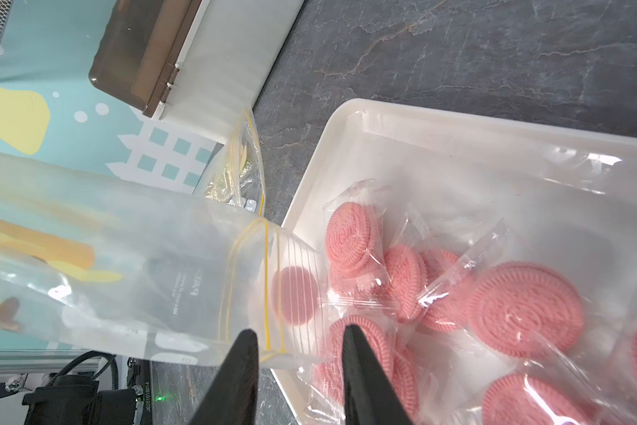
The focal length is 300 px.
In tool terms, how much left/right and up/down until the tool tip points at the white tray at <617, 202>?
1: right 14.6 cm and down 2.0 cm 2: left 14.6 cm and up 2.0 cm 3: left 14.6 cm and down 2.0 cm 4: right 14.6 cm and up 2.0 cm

4

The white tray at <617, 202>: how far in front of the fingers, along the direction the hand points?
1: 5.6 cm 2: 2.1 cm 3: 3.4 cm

1

